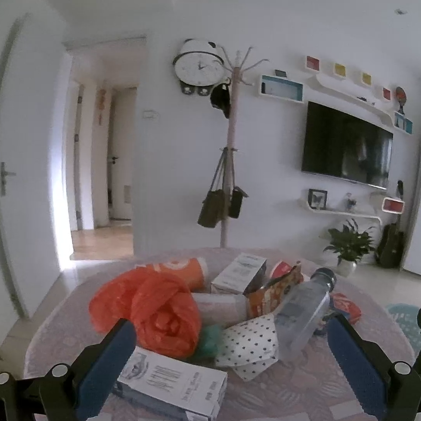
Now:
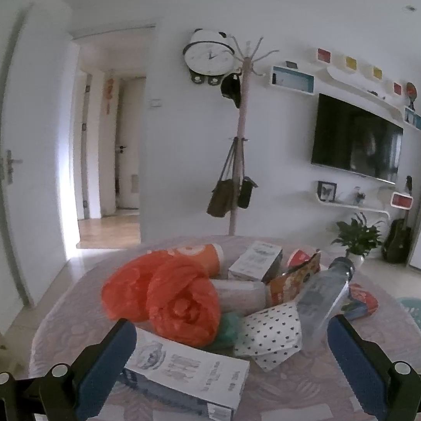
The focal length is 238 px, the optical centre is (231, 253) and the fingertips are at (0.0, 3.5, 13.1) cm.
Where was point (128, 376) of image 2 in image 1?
[114, 385]
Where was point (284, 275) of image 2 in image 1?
[263, 288]
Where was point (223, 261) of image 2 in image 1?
[207, 275]
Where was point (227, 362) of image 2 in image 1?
[205, 373]
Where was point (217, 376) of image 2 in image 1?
[196, 386]
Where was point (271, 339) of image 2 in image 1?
[249, 350]
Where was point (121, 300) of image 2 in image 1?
[108, 313]
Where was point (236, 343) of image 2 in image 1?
[216, 354]
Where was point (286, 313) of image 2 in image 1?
[264, 325]
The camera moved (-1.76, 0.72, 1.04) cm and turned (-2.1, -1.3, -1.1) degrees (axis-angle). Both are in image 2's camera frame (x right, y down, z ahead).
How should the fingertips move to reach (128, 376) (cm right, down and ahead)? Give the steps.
Match in image 1: (114, 385)
Lens distortion: too large to triangulate
Estimated depth ≈ 17.8 cm
Right of the camera ≈ -9.3 cm
Down from the camera ≈ 11.0 cm
From the fingertips = (right, down, depth) − fingertips = (-9.3, 11.0, 17.8) − (0.0, 3.5, 13.1) = (-9.3, 7.5, 4.7) cm
Between the fingers? no
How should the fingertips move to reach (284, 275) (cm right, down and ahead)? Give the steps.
Match in image 1: (263, 288)
Lens distortion: too large to triangulate
Estimated depth ≈ 30.4 cm
Right of the camera ≈ 6.9 cm
Down from the camera ≈ 2.9 cm
From the fingertips = (right, down, depth) − fingertips = (6.9, 2.9, 30.4) − (0.0, 3.5, 13.1) = (6.9, -0.6, 17.3) cm
Between the fingers? no
